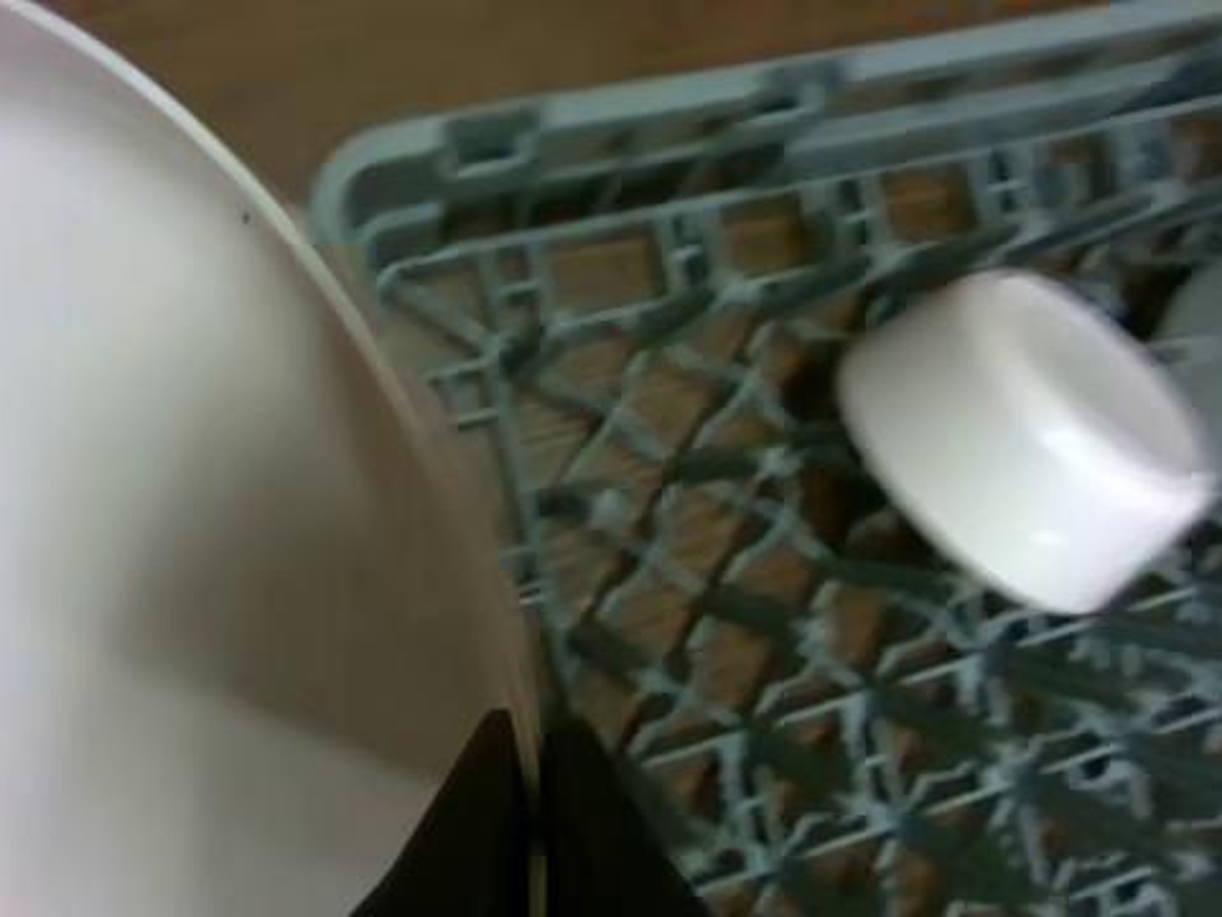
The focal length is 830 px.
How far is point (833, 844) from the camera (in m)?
0.321
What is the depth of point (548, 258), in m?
0.309
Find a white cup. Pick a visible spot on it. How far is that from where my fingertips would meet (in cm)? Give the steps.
Where the fingertips would meet: pixel (530, 759), depth ≈ 9.5 cm
White cup: pixel (1029, 436), depth ≈ 23.0 cm
Ahead = object depth - fingertip depth = 23.0 - 9.5 = 13.5 cm
Right of the fingertips ≈ 13.9 cm
Down from the fingertips ≈ -4.0 cm
Straight-line distance = √(ahead² + right² + down²) = √(13.5² + 13.9² + (-4.0)²) = 19.8 cm
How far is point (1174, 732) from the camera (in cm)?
33.9
